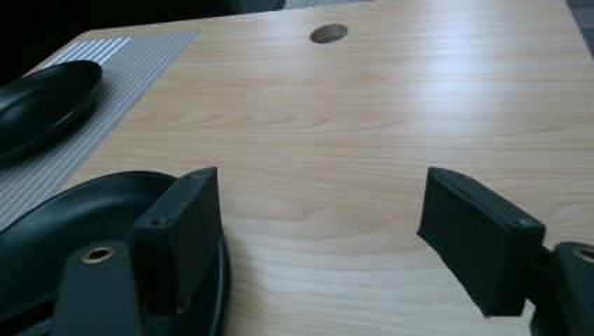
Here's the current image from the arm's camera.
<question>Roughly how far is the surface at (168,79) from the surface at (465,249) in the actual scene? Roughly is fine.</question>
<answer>42 cm</answer>
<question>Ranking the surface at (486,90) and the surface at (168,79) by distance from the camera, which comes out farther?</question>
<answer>The surface at (168,79)</answer>
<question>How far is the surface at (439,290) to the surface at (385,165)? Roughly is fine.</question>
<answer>10 cm</answer>
